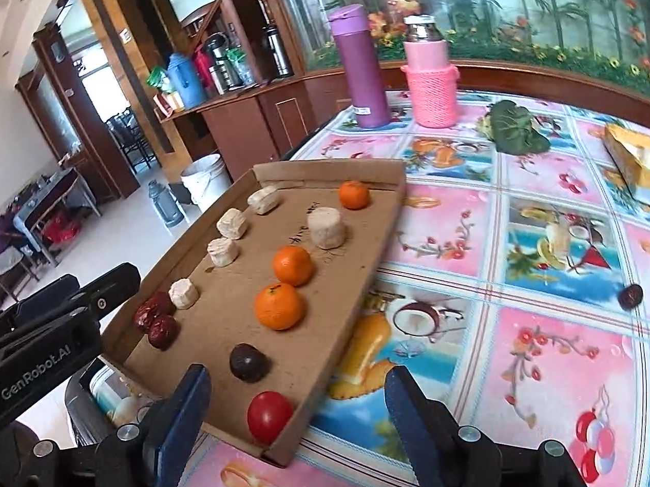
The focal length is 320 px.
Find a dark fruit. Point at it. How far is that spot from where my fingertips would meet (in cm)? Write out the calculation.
Where the fingertips would meet: at (299, 373), depth ≈ 12.9 cm
Dark fruit: at (248, 364), depth ≈ 20.5 cm
Ahead = object depth - fingertip depth = 20.5 - 12.9 = 7.6 cm
Right of the fingertips ≈ -3.3 cm
Down from the fingertips ≈ 1.5 cm
Total distance = sqrt(ahead^2 + right^2 + down^2) = sqrt(7.6^2 + (-3.3)^2 + 1.5^2) = 8.4 cm
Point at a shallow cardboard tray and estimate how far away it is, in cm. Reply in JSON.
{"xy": [305, 352], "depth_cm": 21.9}
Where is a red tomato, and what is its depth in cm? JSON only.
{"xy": [271, 410], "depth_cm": 16.4}
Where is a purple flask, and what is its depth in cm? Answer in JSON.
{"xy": [348, 23], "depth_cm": 35.4}
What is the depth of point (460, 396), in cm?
16.4
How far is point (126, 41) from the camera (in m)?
1.355
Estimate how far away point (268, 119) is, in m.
1.404
